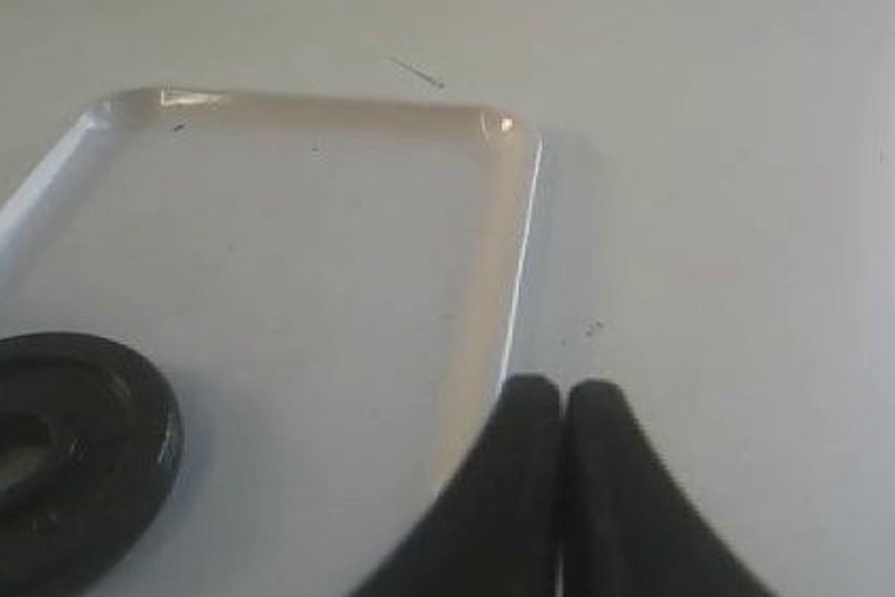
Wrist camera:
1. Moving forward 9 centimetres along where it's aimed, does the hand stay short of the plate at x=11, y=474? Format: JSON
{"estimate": true}
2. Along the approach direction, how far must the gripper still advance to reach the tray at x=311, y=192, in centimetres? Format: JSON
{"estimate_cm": 28.0}
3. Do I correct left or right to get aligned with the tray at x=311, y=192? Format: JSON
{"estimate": "left"}
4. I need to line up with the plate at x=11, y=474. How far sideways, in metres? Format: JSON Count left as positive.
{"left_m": 0.155}
